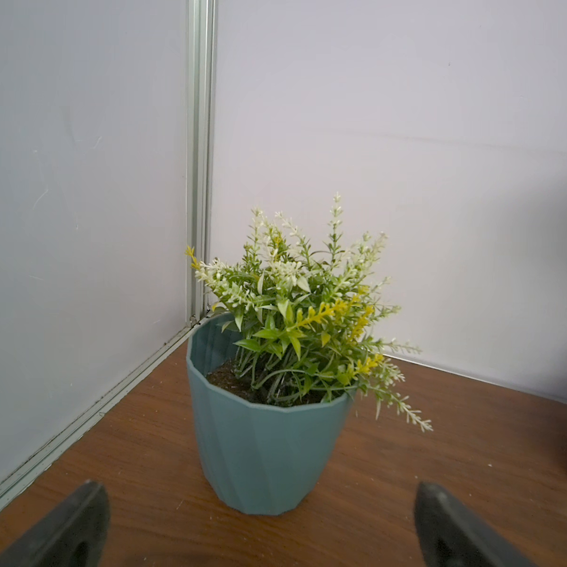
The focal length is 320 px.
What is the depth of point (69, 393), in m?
0.35
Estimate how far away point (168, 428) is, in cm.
32.6
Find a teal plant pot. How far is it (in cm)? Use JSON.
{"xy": [266, 447], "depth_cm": 21.0}
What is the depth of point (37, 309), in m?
0.30
